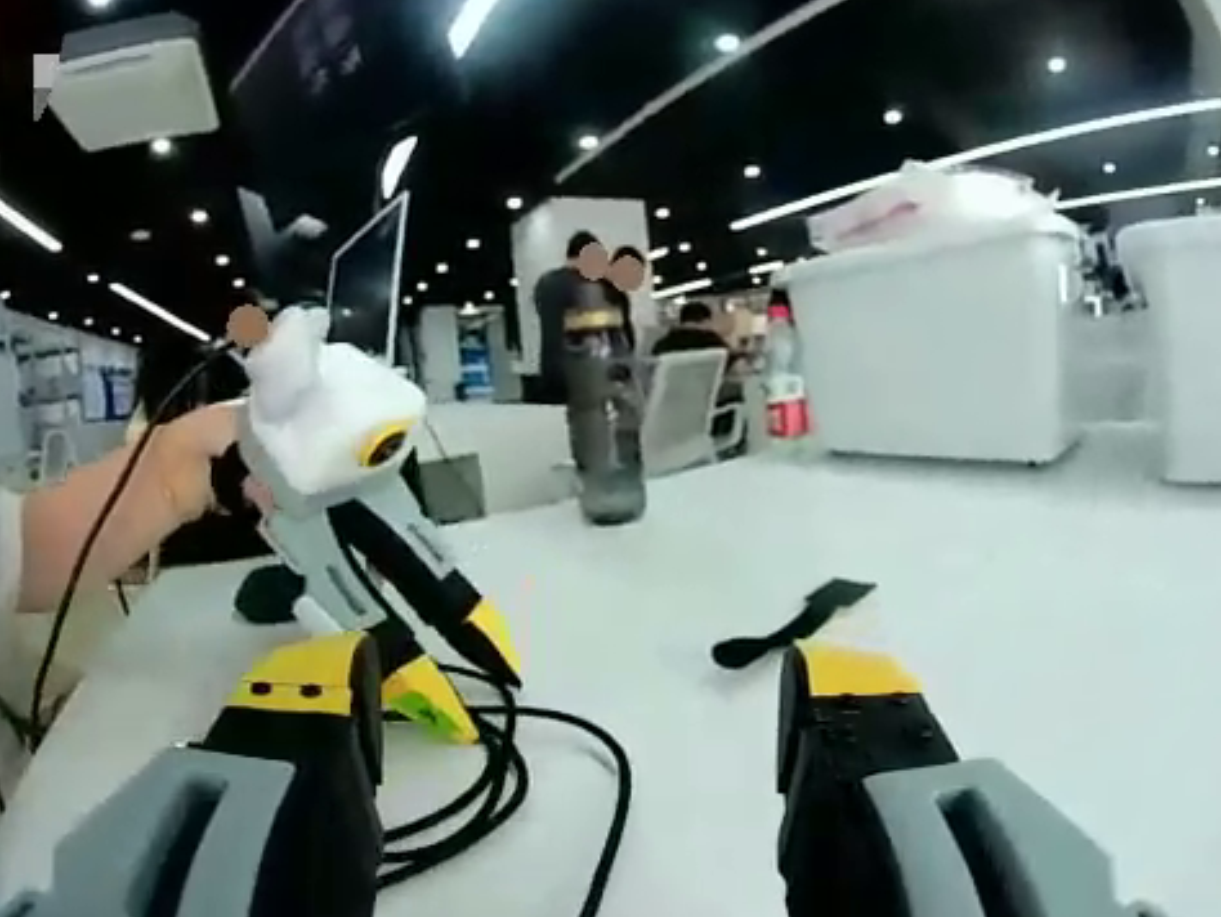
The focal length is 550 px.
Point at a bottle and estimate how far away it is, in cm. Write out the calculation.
Pixel: (598, 364)
Edge pixels: (566, 404), (641, 400)
Size in the image = √((641 - 566)² + (404 - 400)²) = 75 px
Actual size ≈ 7.8 cm
Distance = focal length × actual size / size in the image = 550 × 7.8 / 75 = 57.2 cm
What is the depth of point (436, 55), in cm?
59.0
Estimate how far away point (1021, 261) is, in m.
0.431
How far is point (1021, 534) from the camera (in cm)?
31.8
